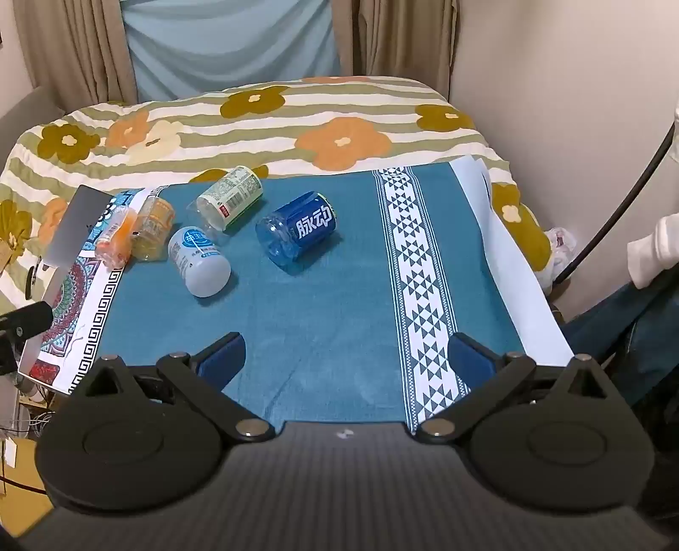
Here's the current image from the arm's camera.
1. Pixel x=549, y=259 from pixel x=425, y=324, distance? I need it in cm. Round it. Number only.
46
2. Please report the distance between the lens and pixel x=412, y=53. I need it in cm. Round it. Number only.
130
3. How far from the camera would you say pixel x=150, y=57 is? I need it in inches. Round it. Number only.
47
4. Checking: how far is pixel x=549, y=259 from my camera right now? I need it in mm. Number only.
605
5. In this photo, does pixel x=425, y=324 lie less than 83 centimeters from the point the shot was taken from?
Yes
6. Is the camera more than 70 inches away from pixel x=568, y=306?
No
